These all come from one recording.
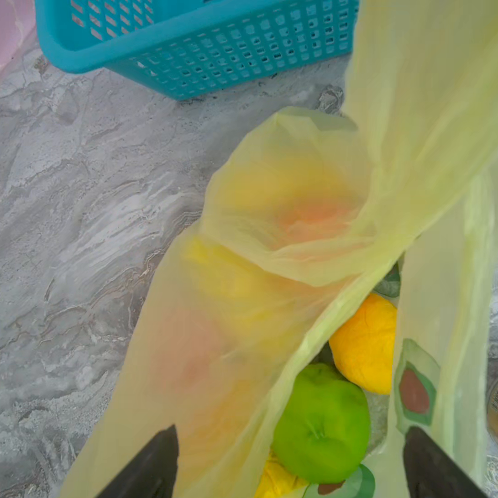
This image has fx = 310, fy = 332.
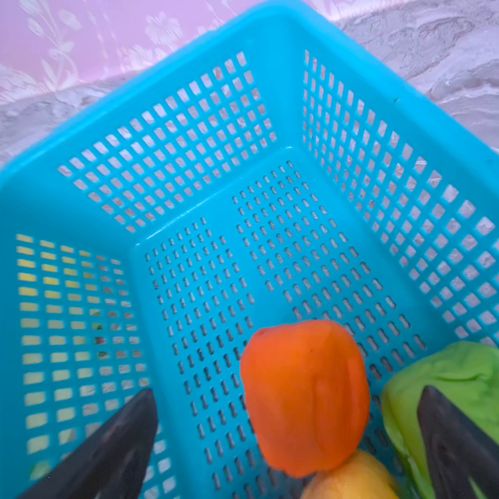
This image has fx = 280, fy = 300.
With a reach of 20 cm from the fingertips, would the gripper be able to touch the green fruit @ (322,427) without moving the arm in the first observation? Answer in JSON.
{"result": true}

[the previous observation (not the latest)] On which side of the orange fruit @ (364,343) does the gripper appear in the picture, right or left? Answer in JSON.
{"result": "left"}

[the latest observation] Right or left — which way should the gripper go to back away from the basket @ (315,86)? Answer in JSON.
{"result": "left"}

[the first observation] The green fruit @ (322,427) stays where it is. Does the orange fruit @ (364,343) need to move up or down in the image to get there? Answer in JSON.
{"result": "down"}

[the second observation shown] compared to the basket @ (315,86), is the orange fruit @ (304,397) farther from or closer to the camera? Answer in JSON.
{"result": "closer"}

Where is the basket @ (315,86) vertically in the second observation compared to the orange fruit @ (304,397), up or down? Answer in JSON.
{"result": "up"}

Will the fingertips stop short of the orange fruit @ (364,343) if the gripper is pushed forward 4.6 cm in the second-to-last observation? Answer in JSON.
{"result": true}

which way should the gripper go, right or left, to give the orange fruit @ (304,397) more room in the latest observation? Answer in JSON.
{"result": "left"}

